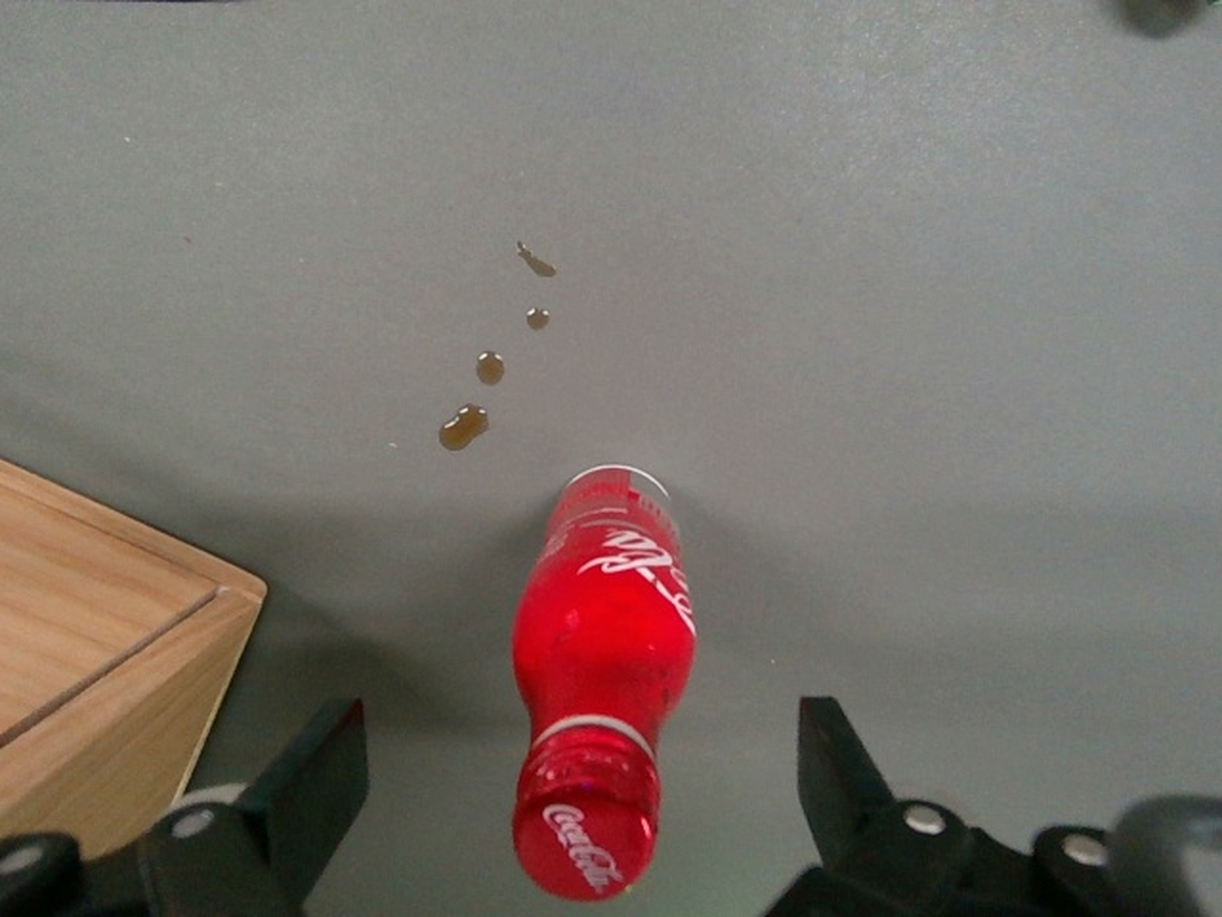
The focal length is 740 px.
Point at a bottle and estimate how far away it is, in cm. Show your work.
Pixel: (608, 652)
Edges: (518, 683), (686, 683)
Size in pixels = 686 − 518 = 168 px
True size ≈ 4.3 cm
Distance = focal length × true size ÷ size in pixels = 740 × 4.3 ÷ 168 = 18.9 cm
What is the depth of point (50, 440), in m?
0.30
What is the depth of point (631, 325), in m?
0.30
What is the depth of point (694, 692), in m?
0.33
